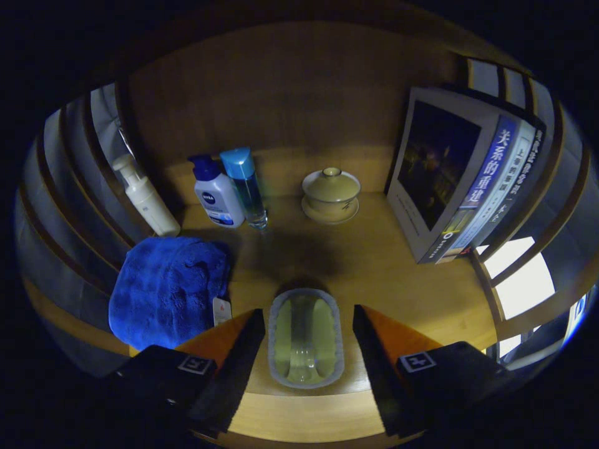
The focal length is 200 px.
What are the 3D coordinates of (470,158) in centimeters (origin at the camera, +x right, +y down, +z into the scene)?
(15.6, -7.3, 12.9)

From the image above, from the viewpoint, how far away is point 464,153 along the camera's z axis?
0.136m

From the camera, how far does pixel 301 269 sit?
0.266 meters

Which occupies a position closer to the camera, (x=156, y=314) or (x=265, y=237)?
(x=156, y=314)

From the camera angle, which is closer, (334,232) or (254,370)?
(254,370)

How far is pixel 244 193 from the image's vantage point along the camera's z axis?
26.2cm

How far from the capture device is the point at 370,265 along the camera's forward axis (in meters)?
0.260

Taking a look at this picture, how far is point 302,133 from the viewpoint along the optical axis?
277 mm

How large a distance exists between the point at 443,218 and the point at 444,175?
5.6cm

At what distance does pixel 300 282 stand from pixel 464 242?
0.754 feet

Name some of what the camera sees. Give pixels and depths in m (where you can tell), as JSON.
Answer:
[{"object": "clear blue-capped bottle", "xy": [246, 186]}, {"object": "wooden countertop", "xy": [379, 274], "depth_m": 0.249}, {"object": "white pump bottle", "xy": [145, 196], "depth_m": 0.245}, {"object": "folded blue towel", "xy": [170, 290], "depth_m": 0.175}, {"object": "small oblong dish", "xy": [306, 340], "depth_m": 0.150}, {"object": "white-and-blue bottle", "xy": [215, 193], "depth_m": 0.263}]

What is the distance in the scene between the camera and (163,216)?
0.287 m

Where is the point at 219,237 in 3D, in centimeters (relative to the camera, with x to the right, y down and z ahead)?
(-13.2, 2.4, 31.7)

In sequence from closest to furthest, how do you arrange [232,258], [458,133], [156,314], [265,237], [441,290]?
[458,133]
[156,314]
[441,290]
[232,258]
[265,237]

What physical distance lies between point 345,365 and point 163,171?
17.64 inches

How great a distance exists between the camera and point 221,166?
269mm

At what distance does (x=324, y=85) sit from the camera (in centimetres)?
21.2

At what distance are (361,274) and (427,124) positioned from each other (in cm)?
24.0
